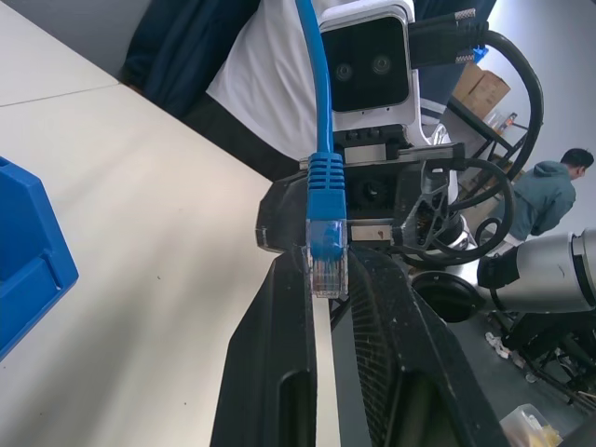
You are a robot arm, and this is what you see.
Operator: Nearer to camera: point <420, 319>, or point <317, 255>?
A. point <317, 255>
B. point <420, 319>
Robot: B.
Operator: Nearer to camera: point <414, 313>, or point <341, 63>?
A. point <414, 313>
B. point <341, 63>
Robot: A.
Operator: What distance separates point <403, 193> from the camera?
A. 154 millimetres
B. 72 millimetres
Robot: A.
Operator: So how far is point <414, 313> from point <492, 35>?
A. 85 millimetres
B. 50 millimetres
C. 143 millimetres
D. 241 millimetres
Robot: C.
Operator: So how far away from us is point <492, 35> in this picture?
A. 152 millimetres
B. 289 millimetres
Robot: A.
